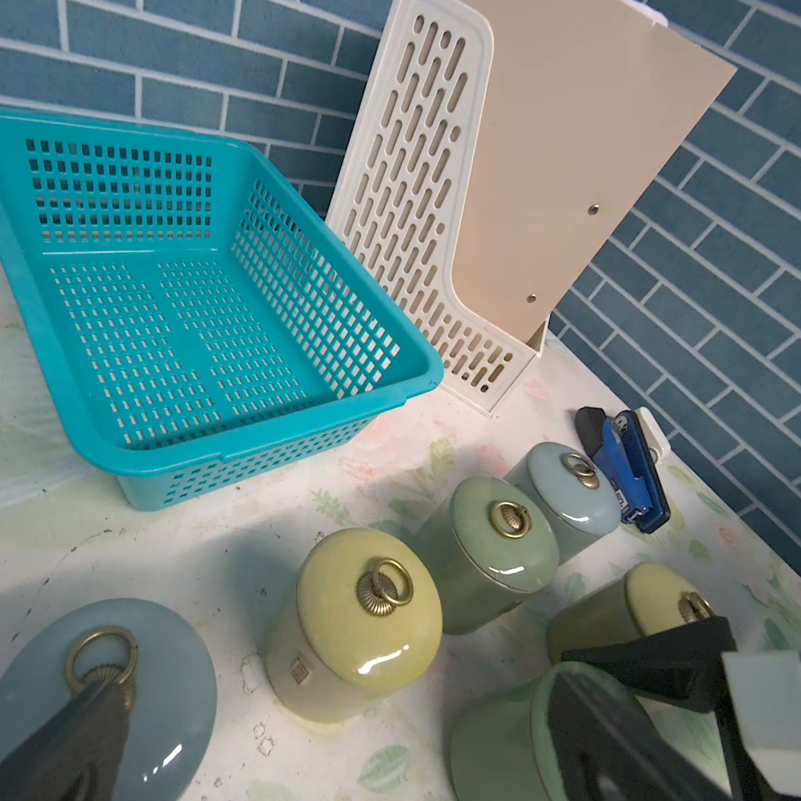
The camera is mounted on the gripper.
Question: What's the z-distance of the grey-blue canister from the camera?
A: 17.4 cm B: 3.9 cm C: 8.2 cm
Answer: A: 17.4 cm

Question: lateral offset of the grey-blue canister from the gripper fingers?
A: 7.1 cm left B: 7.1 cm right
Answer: A: 7.1 cm left

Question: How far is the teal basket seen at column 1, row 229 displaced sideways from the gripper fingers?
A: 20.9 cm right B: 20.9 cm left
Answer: B: 20.9 cm left

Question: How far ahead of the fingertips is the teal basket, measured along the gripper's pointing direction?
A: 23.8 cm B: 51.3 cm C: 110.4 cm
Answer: A: 23.8 cm

